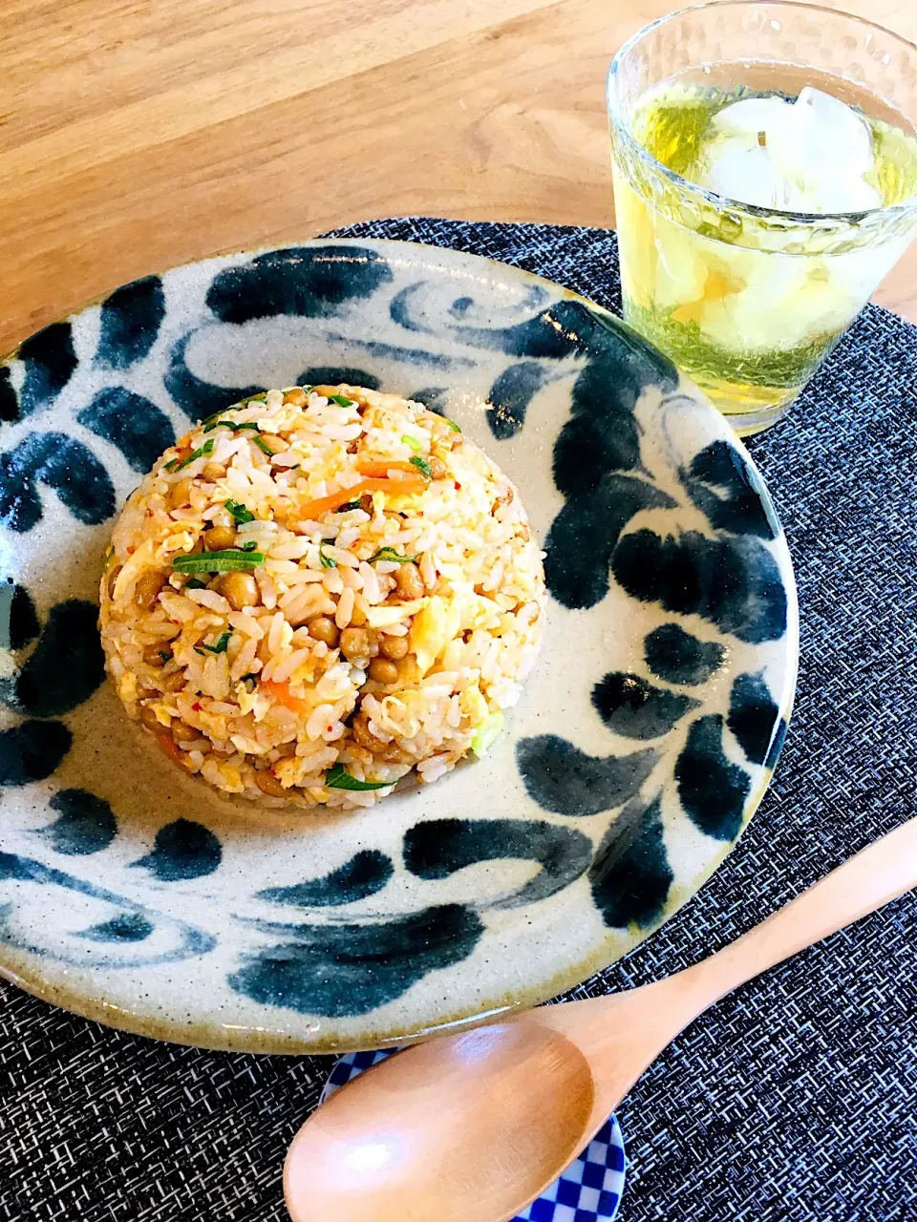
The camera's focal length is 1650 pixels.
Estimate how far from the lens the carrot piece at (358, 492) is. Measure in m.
About 0.424 meters.
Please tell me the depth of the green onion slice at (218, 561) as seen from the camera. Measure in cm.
About 41.1 centimeters.
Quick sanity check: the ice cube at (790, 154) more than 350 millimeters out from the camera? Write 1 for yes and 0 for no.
1
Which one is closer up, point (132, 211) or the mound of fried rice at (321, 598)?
The mound of fried rice at (321, 598).
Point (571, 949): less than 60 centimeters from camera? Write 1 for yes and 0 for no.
1
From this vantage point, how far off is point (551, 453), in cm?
About 47.0 centimeters.
